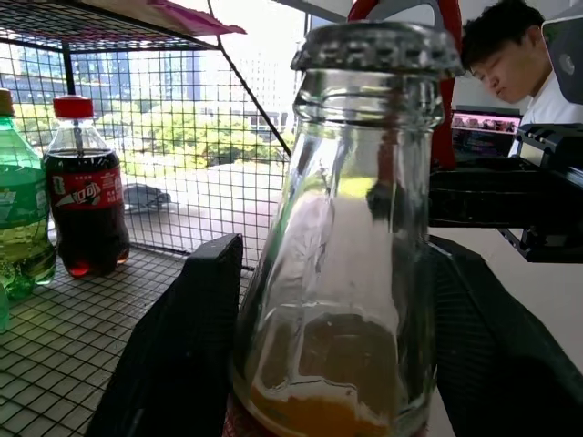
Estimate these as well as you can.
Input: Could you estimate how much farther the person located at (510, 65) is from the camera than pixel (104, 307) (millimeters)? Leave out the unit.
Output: 596
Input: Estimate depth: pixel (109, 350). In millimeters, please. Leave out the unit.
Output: 238
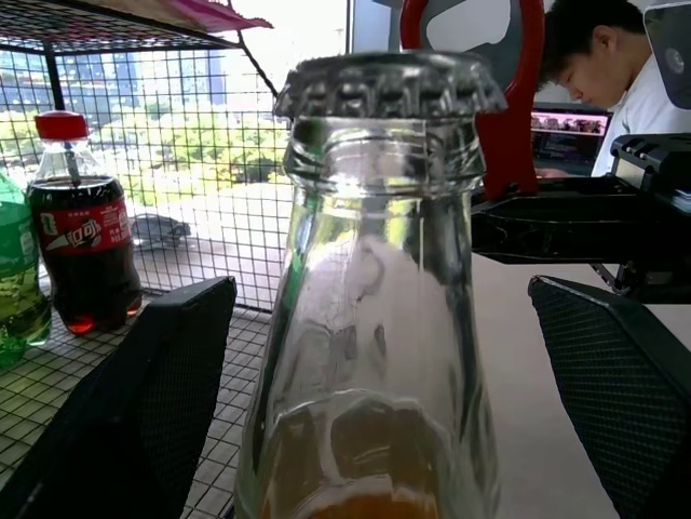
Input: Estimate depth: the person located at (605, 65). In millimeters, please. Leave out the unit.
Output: 870
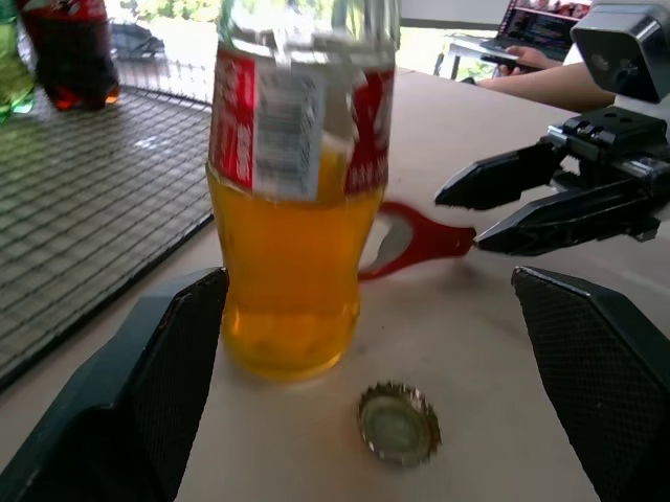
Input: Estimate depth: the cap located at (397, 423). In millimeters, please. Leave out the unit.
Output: 144
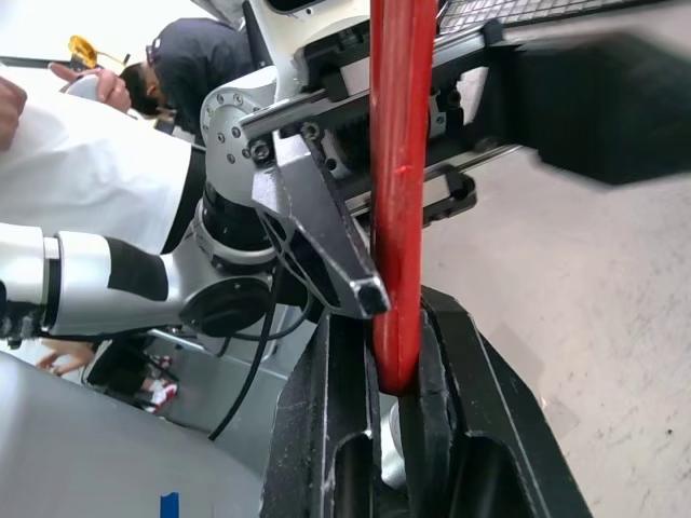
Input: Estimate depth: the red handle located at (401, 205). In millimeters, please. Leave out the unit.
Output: 64
